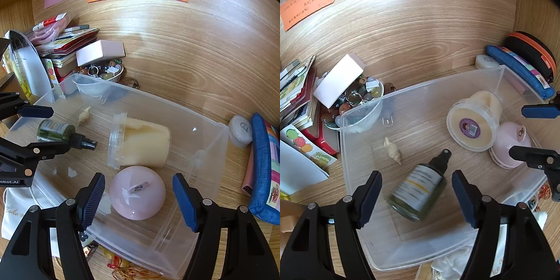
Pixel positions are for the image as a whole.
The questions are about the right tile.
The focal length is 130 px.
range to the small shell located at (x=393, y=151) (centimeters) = 17.4
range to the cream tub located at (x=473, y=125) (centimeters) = 14.2
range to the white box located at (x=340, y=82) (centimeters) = 13.4
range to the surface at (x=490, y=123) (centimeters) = 12.6
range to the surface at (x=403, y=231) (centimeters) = 13.3
